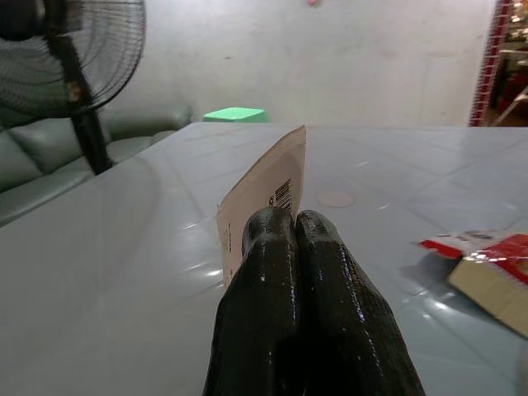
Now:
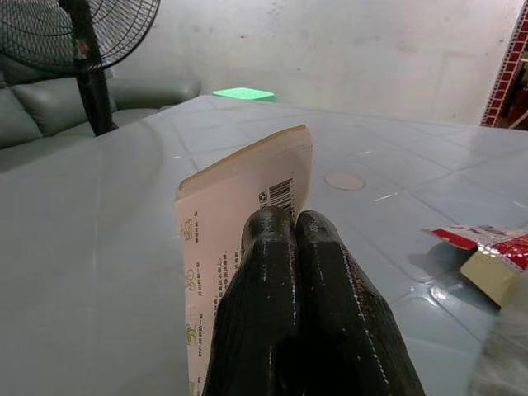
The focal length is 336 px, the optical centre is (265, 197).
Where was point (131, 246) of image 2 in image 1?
[137, 286]
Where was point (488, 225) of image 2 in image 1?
[475, 230]
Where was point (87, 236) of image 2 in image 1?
[95, 280]
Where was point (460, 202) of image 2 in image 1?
[448, 208]
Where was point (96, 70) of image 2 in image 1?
[90, 110]
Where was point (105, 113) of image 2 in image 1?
[100, 150]
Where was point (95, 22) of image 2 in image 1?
[84, 65]
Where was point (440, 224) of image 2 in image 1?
[429, 234]
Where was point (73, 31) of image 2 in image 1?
[64, 77]
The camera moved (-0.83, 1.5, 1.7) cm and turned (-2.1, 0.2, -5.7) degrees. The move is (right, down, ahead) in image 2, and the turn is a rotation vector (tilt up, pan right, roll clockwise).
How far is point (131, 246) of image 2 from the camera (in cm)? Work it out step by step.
In image 1: (137, 286)
Lens distortion: small
With the camera's turn undone = (137, 286) rotated by (2.1, -0.2, 5.7) degrees = (129, 260)
Parallax in y = 260 - 246 = 14 px
Pixels from centre = 260 - 197 = 63 px
Depth = (focal length * move down - pixels from centre * move ahead) / parallax = (336 * 1.5 - 63 * 1.7) / 14 = (504 - 107.1) / 14 = 396.9 / 14 = 28.3 cm
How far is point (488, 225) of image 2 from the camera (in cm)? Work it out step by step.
In image 1: (475, 230)
Lens distortion: small
With the camera's turn undone = (475, 230) rotated by (2.1, -0.2, 5.7) degrees = (469, 238)
Parallax in x = 469 - 488 = -19 px
Pixels from centre = 469 - 265 = 204 px
Depth = (focal length * move right - pixels from centre * move ahead) / parallax = (336 * (-0.83) - 204 * 1.7) / (-19) = (-278.88 - 346.8) / (-19) = -625.68 / (-19) = 32.9 cm
